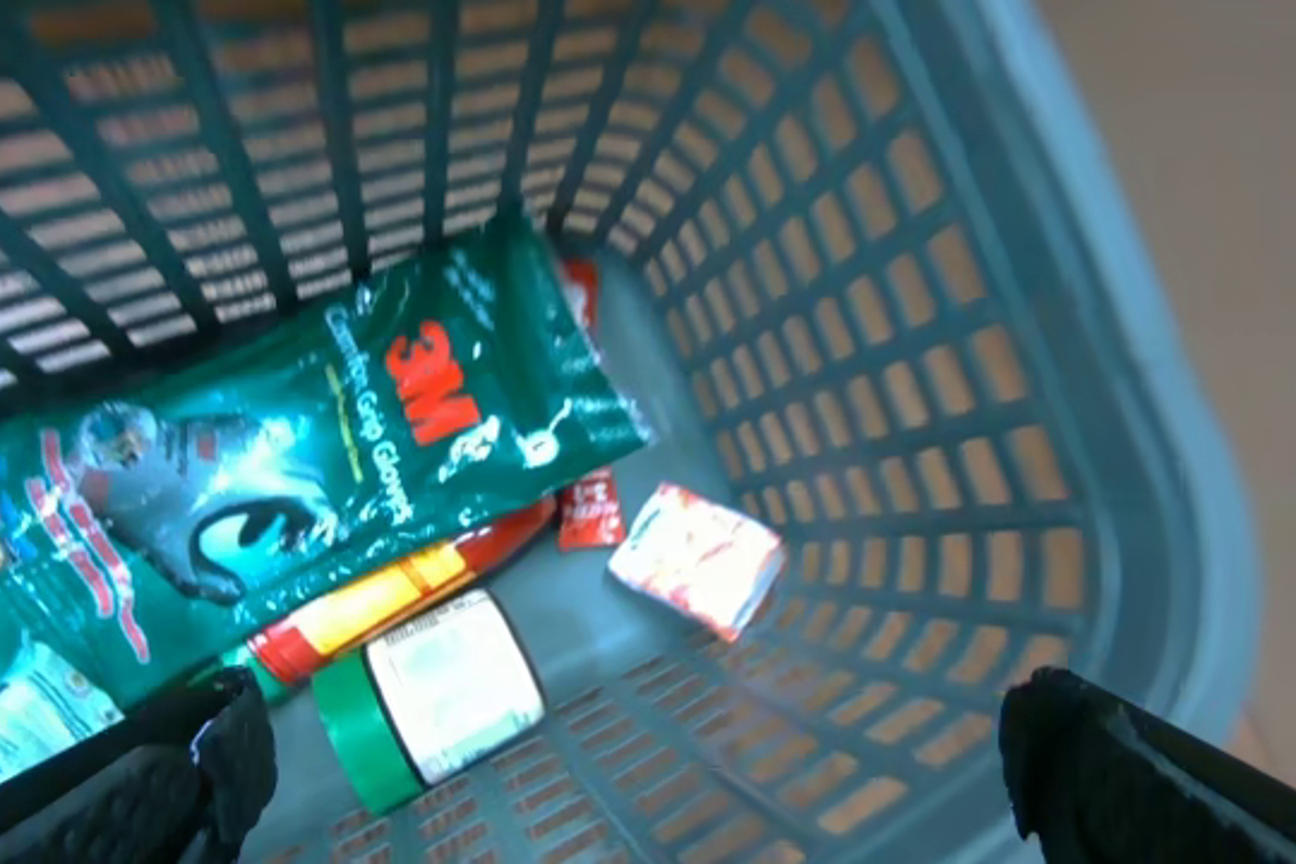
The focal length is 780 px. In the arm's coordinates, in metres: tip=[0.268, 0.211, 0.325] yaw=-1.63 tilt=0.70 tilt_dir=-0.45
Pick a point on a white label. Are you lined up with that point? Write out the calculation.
White label: pixel (428, 697)
Going straight down, the gripper lands at: (464, 614)
Error right in the picture ≈ -0.014 m
Error up in the picture ≈ -0.034 m
Picture right, in the arm's axes = (cos(yaw), sin(yaw)) = (cos(-1.63), sin(-1.63)) = (-0.059, -0.998)
Picture up, in the arm's axes = (-sin(yaw), cos(yaw)) = (0.998, -0.059)
Move = error right * picture right + error up * picture up = -0.014 * (-0.059, -0.998) + (-0.034) * (0.998, -0.059) = (-0.033, 0.016) m
Target = tip + move = (0.268, 0.211) + (-0.033, 0.016) = (0.235, 0.227) m
Distance to move = sqrt((-0.033)^2 + 0.016^2) = 0.037 m
Lined up (within 0.02 m)? 0.037 >= 0.02, so no
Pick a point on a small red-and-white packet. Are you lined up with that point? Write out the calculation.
Small red-and-white packet: pixel (694, 558)
Going straight down, the gripper lands at: (464, 614)
Error right in the picture ≈ 0.111 m
Error up in the picture ≈ 0.026 m
Picture right, in the arm's axes = (cos(yaw), sin(yaw)) = (cos(-1.63), sin(-1.63)) = (-0.059, -0.998)
Picture up, in the arm's axes = (-sin(yaw), cos(yaw)) = (0.998, -0.059)
Move = error right * picture right + error up * picture up = 0.111 * (-0.059, -0.998) + 0.026 * (0.998, -0.059) = (0.019, -0.112) m
Target = tip + move = (0.268, 0.211) + (0.019, -0.112) = (0.287, 0.099) m
Distance to move = sqrt(0.019^2 + (-0.112)^2) = 0.114 m
Lined up (within 0.02 m)? 0.114 >= 0.02, so no
